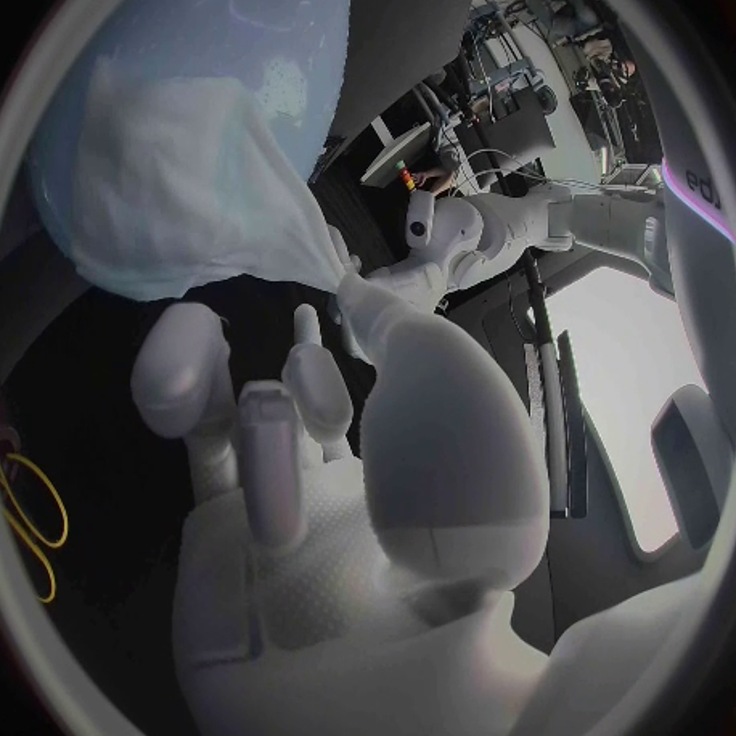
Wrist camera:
**is point x=539, y=365 closer than 900 mm to the camera
Format: JSON**
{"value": true}

**is point x=532, y=397 closer than 680 mm to the camera
Format: JSON**
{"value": true}

**is point x=539, y=323 closer than 890 mm to the camera
Format: JSON**
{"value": true}

**is point x=550, y=380 closer than 260 mm to the camera
Format: JSON**
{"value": false}

**is point x=543, y=370 closer than 1100 mm to the camera
Format: JSON**
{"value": true}

**Judging from the image, how far is point x=539, y=365 from point x=532, y=397, in millimeters? Format: JSON**
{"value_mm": 79}

**If you stretched a string from point x=539, y=323 straight to point x=550, y=380, how long would it be, in millimeters? Format: JSON**
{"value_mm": 141}

